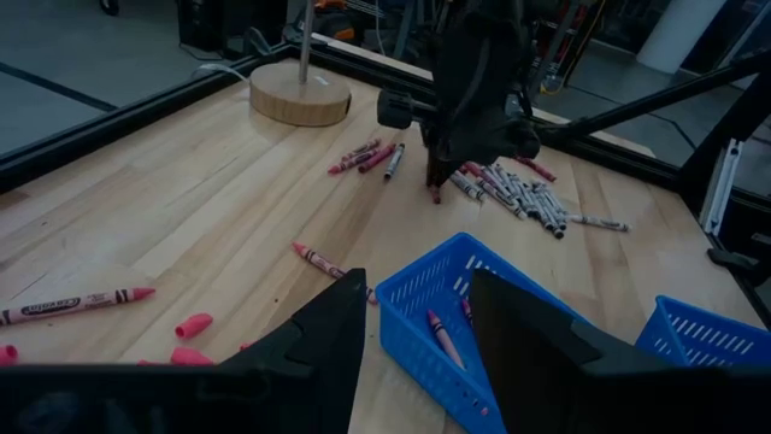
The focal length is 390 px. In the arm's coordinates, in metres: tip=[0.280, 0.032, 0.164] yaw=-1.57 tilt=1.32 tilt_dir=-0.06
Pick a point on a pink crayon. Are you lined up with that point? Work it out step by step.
Pink crayon: pixel (46, 309)
Spot straight below the gripper: below the picture
Error right in the picture: about -0.195 m
Error up in the picture: about 0.090 m
Picture right, in the arm's axes = (cos(yaw), sin(yaw)) = (cos(-1.57), sin(-1.57)) = (0.001, -1.000)
Picture up, in the arm's axes = (-sin(yaw), cos(yaw)) = (1.000, 0.001)
Move = error right * picture right + error up * picture up = -0.195 * (0.001, -1.000) + 0.090 * (1.000, 0.001) = (0.090, 0.195) m
New position = tip + move = (0.280, 0.032) + (0.090, 0.195) = (0.370, 0.227) m
Length of the move = sqrt(0.090^2 + 0.195^2) = 0.215 m
Lined up (within 0.02 m)? 0.215 >= 0.02, so no
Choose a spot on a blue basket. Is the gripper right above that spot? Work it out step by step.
Blue basket: pixel (429, 285)
Spot straight below the gripper: below the picture
Error right in the picture: about 0.058 m
Error up in the picture: about 0.150 m
Picture right, in the arm's axes = (cos(yaw), sin(yaw)) = (cos(-1.57), sin(-1.57)) = (0.001, -1.000)
Picture up, in the arm's axes = (-sin(yaw), cos(yaw)) = (1.000, 0.001)
Move = error right * picture right + error up * picture up = 0.058 * (0.001, -1.000) + 0.150 * (1.000, 0.001) = (0.150, -0.058) m
New position = tip + move = (0.280, 0.032) + (0.150, -0.058) = (0.430, -0.026) m
Length of the move = sqrt(0.150^2 + (-0.058)^2) = 0.161 m
Lined up (within 0.02 m)? 0.161 >= 0.02, so no
